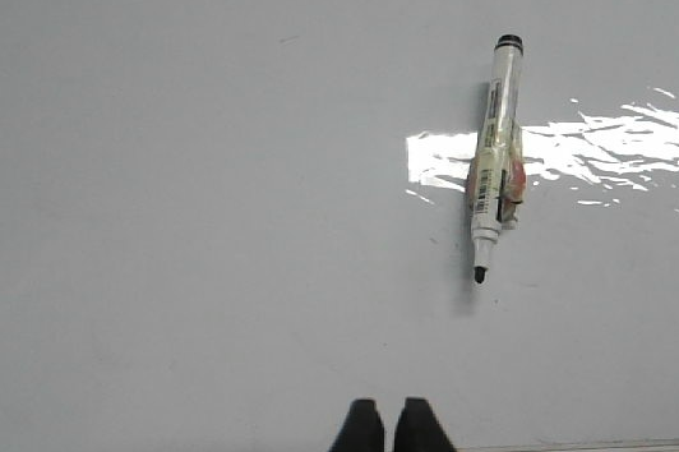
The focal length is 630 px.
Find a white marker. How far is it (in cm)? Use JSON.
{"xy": [497, 138], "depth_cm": 31.9}
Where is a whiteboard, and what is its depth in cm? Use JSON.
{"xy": [225, 252], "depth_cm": 32.7}
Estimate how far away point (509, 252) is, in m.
0.325
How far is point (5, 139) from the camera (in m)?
0.350
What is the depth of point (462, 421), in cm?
29.8
